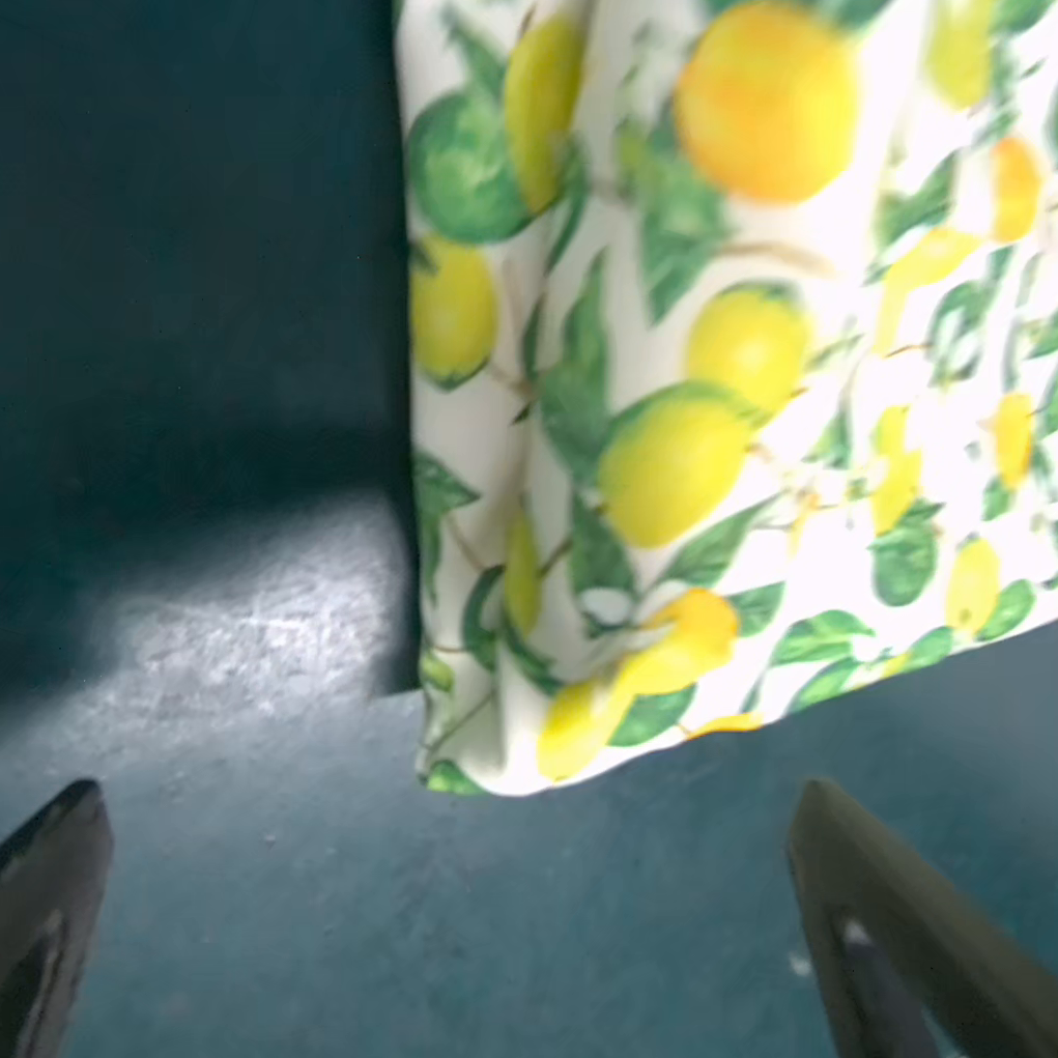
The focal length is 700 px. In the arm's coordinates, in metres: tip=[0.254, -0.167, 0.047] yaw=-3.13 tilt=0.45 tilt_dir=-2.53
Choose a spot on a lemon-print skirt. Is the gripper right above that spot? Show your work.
Lemon-print skirt: pixel (826, 234)
Where the gripper would land: (358, 677)
Error right in the image ≈ 0.049 m
Error up in the image ≈ 0.073 m
Image right, in the arm's axes = (cos(yaw), sin(yaw)) = (cos(-3.13), sin(-3.13)) = (-1.000, -0.012)
Image up, in the arm's axes = (-sin(yaw), cos(yaw)) = (0.012, -1.000)
Move = error right × image right + error up × image up = 0.049 × (-1.000, -0.012) + 0.073 × (0.012, -1.000) = (-0.048, -0.074) m
New position = tip + move = (0.254, -0.167) + (-0.048, -0.074) = (0.206, -0.241) m
Length of the move = √((-0.048)² + (-0.074)²) = 0.088 m
Lined up (within 0.02 m)? 0.088 ≥ 0.02, so no
